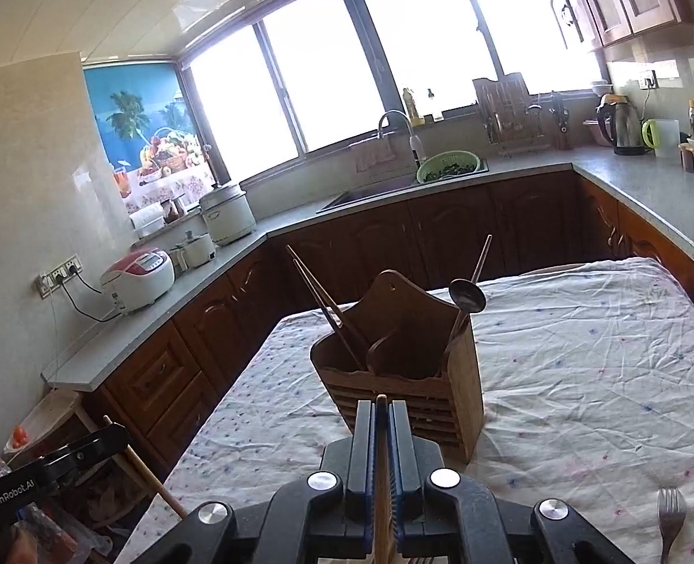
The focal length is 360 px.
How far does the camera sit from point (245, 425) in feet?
1.62

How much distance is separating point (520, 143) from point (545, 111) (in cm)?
22.2

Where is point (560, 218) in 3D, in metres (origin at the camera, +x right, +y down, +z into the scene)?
(0.844, -0.274, 1.226)

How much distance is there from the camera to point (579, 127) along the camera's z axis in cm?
136.0

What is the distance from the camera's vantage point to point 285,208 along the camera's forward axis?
2301mm

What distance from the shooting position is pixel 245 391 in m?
0.58

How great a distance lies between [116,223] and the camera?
152.2 centimetres

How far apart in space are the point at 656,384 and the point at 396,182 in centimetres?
167.5

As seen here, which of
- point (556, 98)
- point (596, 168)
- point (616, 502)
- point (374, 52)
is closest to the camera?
point (616, 502)

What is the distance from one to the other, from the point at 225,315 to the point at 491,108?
1.54 m

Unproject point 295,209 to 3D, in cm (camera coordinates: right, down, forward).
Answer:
(-32.1, -45.8, 218.3)

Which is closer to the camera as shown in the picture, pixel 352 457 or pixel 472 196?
pixel 352 457

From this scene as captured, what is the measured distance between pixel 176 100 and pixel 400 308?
8.507 feet

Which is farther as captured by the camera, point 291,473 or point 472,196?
point 472,196

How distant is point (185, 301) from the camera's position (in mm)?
1230

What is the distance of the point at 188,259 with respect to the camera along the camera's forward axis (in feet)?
5.15

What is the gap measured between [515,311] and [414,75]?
1.85 metres

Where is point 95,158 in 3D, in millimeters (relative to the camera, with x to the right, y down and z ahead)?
(-1298, -664, 1410)

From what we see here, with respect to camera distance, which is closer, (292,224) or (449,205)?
(449,205)

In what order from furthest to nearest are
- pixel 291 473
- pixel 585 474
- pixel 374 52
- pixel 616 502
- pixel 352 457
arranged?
pixel 374 52
pixel 291 473
pixel 585 474
pixel 616 502
pixel 352 457

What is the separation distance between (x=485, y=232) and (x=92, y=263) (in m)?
1.77

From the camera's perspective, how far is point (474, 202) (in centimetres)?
134.3

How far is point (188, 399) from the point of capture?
1.15 m
